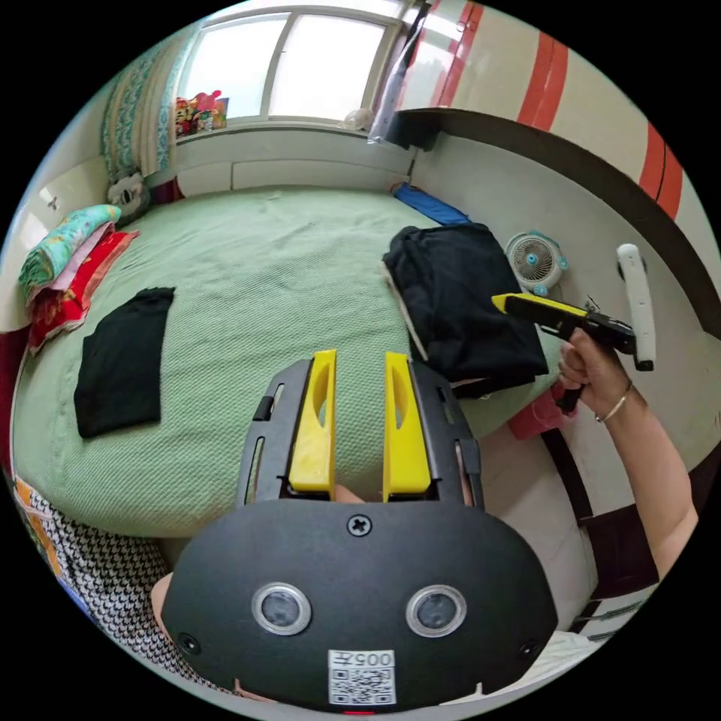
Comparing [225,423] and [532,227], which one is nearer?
[225,423]

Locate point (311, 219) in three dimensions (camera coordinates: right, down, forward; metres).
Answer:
(-0.273, -0.763, 0.931)

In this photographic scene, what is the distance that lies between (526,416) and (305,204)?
193.2 cm

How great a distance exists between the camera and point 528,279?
3.363 feet

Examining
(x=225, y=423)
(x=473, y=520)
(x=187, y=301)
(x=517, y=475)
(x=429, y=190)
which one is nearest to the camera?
(x=473, y=520)

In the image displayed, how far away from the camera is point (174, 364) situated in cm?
37.1

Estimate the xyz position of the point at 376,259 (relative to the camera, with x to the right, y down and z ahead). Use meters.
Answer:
(0.051, -0.415, 0.763)

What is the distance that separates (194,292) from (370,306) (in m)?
0.539

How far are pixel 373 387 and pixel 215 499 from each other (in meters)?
0.393

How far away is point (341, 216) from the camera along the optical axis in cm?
102.5

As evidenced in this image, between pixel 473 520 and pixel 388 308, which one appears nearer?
pixel 473 520

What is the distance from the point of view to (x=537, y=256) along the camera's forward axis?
3.026 feet

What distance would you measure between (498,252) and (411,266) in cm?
30.1

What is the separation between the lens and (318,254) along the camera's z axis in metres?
0.711

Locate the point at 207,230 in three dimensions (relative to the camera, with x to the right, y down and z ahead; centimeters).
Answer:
(-76.4, -66.4, 73.5)

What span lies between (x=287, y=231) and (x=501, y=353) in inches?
37.29

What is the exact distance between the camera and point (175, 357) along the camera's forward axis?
378mm

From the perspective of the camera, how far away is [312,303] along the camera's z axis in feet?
1.841

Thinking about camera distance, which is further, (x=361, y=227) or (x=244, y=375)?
(x=361, y=227)

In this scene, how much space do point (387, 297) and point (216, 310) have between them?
49.8 centimetres

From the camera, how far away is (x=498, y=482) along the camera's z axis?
1030 mm

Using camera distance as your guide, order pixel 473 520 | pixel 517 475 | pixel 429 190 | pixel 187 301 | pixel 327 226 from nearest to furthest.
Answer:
1. pixel 473 520
2. pixel 187 301
3. pixel 327 226
4. pixel 517 475
5. pixel 429 190

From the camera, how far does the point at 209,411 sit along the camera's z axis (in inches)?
13.80
